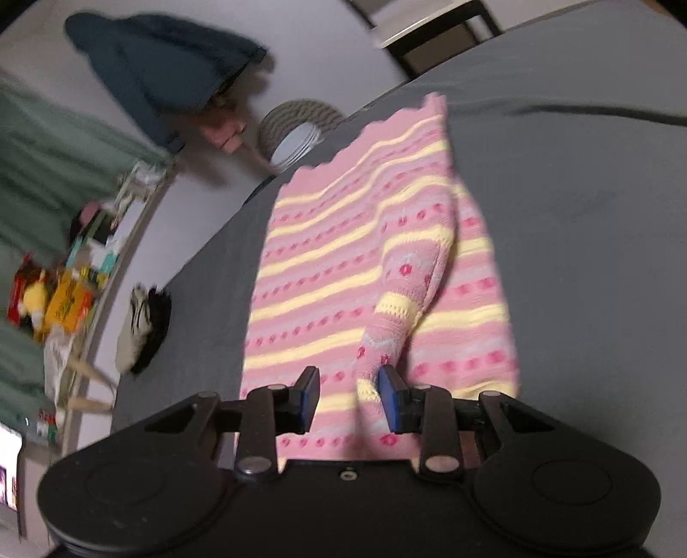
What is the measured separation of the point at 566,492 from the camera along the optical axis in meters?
0.040

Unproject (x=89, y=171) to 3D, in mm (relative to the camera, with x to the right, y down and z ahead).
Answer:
(-1189, -593, 1037)

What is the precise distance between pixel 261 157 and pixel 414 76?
91.5 cm

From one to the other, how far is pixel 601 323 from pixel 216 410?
0.185 meters

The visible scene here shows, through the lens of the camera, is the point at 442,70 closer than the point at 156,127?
Yes

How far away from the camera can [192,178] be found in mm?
1293

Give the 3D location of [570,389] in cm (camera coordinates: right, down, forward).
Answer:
(11.6, 4.6, 13.3)

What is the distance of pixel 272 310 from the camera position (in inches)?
12.48

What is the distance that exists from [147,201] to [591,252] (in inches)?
54.85

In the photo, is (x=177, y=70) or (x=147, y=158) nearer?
(x=177, y=70)

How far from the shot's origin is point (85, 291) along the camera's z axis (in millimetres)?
997

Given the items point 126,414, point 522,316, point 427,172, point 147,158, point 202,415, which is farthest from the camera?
point 147,158

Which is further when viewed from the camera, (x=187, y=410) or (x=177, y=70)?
(x=177, y=70)

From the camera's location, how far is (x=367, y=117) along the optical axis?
400mm

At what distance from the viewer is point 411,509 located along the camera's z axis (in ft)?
0.151

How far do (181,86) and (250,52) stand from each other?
14.16 inches

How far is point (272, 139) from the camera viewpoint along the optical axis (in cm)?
147.0

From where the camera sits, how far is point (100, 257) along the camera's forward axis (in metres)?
0.892

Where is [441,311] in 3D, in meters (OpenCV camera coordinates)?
(0.058, 0.007, 0.193)

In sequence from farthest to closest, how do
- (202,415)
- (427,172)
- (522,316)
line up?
(427,172), (522,316), (202,415)

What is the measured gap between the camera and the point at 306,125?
4.168 ft

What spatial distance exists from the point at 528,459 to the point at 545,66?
375mm

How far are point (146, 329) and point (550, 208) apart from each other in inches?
26.34
